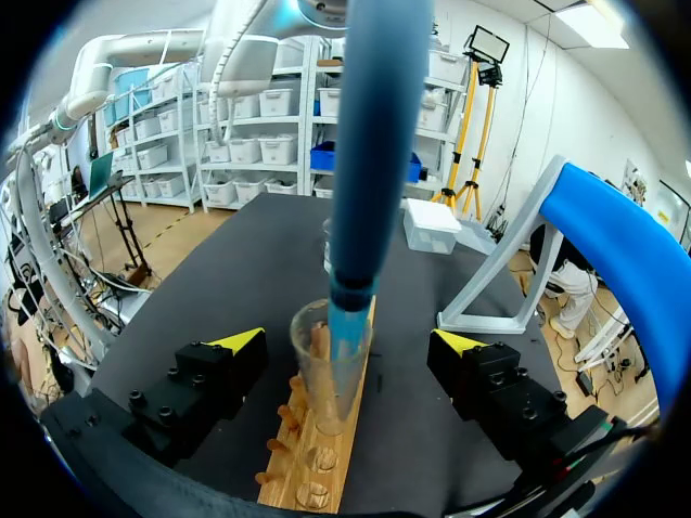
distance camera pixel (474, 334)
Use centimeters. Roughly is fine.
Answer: Around 29 cm.
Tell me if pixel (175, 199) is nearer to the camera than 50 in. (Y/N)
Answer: N.
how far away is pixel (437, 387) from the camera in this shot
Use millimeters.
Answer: Around 229 mm.
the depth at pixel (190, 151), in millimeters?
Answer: Around 2149 mm.
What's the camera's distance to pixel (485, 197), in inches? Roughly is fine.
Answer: Around 81 in.
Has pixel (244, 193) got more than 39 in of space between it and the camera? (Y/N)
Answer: Y.
